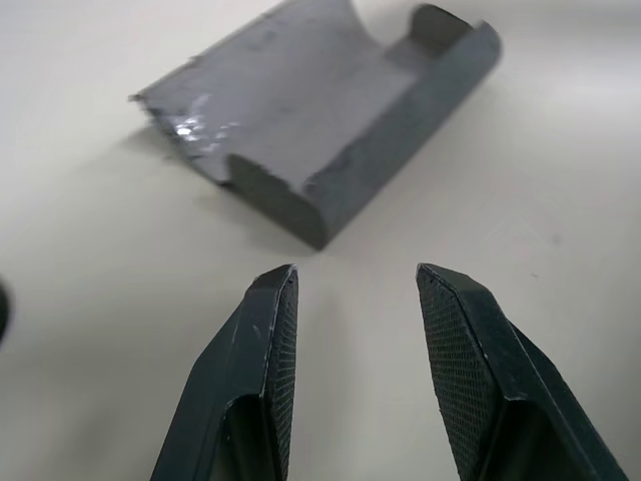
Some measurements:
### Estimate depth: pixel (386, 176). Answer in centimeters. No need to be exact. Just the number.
17

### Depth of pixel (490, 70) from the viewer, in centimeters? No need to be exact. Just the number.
21

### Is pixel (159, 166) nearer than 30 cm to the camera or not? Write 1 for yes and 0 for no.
1

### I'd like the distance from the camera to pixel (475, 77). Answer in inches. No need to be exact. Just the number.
8

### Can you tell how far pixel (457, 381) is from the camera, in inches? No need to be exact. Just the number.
3

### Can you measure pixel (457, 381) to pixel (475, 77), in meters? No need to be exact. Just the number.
0.18

